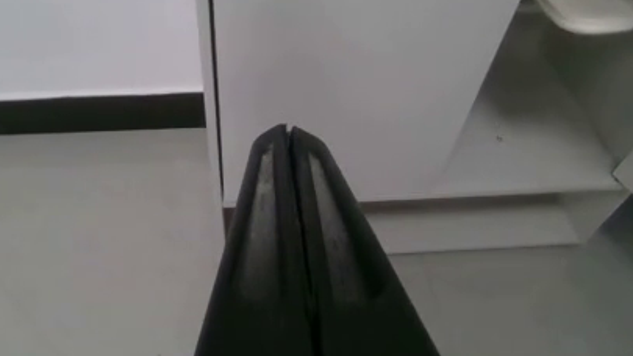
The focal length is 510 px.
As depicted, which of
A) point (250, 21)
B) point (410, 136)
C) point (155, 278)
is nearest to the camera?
point (250, 21)

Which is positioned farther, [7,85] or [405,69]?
[7,85]

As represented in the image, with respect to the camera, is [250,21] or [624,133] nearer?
[250,21]

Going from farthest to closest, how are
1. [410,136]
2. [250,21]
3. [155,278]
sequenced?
[155,278] → [410,136] → [250,21]

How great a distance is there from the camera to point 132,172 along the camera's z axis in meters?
0.596

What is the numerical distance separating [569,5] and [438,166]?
0.157 meters

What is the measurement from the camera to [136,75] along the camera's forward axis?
0.588 m

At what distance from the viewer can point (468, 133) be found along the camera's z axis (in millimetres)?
538

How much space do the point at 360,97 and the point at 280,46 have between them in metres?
0.077

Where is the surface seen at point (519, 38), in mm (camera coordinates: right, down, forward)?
(235, -165, 630)

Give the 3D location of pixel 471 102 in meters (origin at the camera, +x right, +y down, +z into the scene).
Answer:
(0.114, -0.057, 0.400)

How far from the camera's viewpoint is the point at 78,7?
51.1 centimetres

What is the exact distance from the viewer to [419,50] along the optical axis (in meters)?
0.353

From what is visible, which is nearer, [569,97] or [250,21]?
[250,21]

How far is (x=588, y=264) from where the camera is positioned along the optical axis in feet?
1.997

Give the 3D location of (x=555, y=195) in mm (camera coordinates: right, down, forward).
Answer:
(269, 20, 622)

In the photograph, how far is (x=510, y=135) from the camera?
54.2 centimetres

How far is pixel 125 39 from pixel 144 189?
0.174m

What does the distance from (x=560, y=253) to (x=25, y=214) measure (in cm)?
60.6

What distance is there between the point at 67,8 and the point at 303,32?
329mm

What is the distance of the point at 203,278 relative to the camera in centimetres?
53.1

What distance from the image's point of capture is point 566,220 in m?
0.617

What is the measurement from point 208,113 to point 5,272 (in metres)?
0.325
